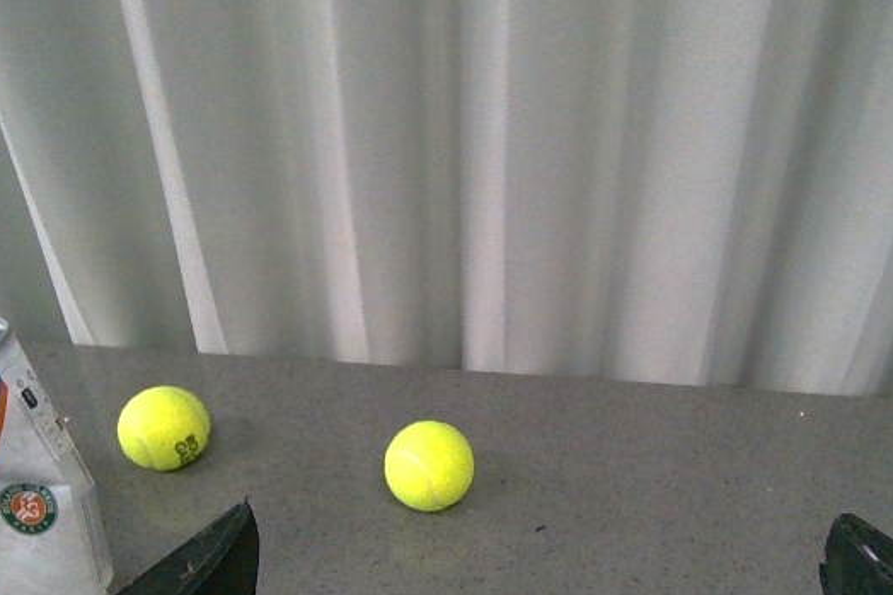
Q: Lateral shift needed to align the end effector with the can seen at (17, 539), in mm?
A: Left by 226 mm
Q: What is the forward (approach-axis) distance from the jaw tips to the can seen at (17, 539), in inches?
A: Approximately 6.4 in
